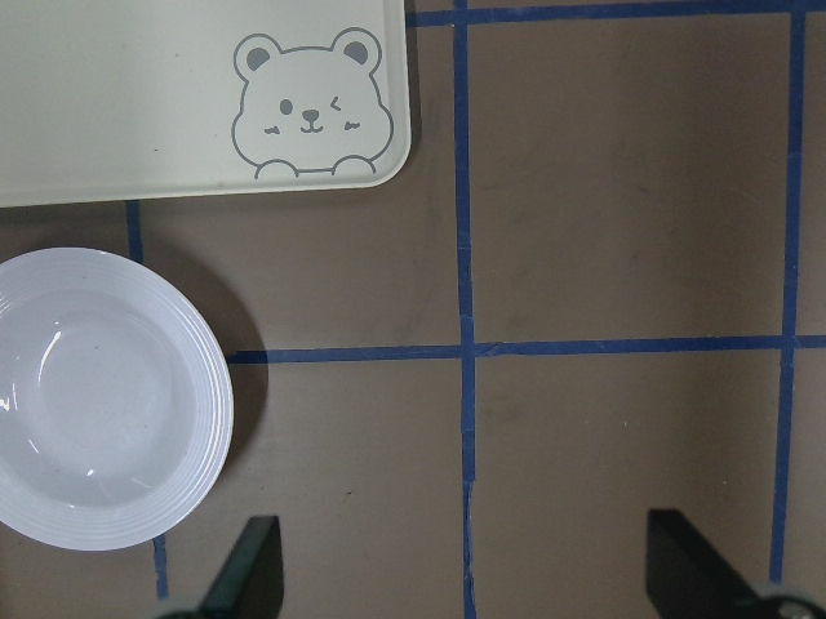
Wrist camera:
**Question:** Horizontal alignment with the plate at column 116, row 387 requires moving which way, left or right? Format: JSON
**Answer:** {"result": "left"}

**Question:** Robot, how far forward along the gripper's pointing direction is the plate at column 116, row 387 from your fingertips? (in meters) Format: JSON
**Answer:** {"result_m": 0.289}

